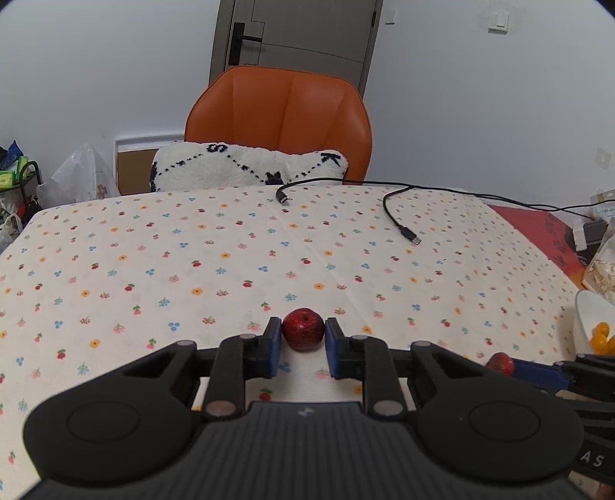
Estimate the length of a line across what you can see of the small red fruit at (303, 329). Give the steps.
Actual size ≈ 2.5 cm
Edges: (303, 307), (303, 351)
Size in the image = 351 − 307 = 44 px
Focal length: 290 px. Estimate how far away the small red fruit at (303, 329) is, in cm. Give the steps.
Distance = focal length × actual size / size in the image = 290 × 2.5 / 44 = 16.5 cm
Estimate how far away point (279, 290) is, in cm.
20.5
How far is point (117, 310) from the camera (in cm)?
16.0
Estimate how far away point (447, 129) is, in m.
1.018
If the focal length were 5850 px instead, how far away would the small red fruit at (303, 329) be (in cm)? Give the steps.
Distance = focal length × actual size / size in the image = 5850 × 2.5 / 44 = 332.4 cm
